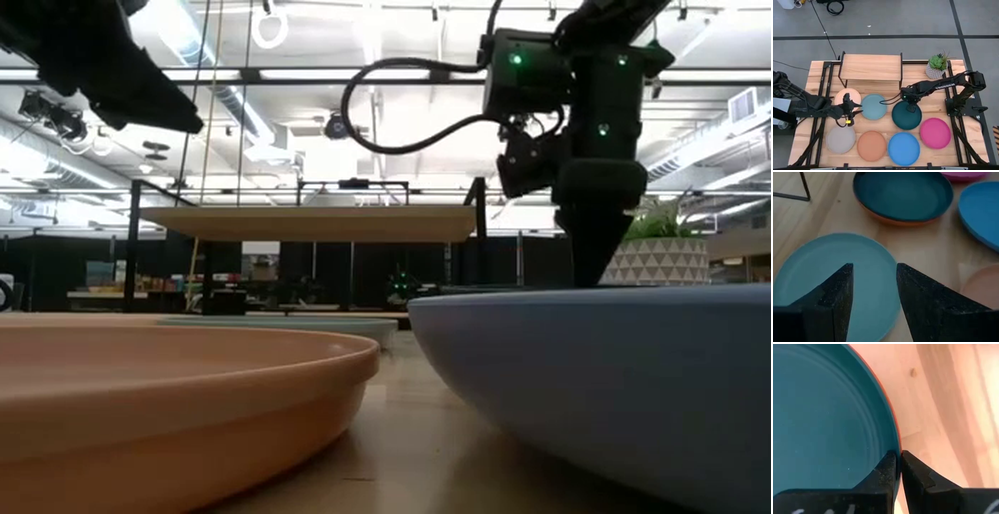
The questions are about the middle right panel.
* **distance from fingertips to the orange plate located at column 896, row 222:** 9.3 inches.
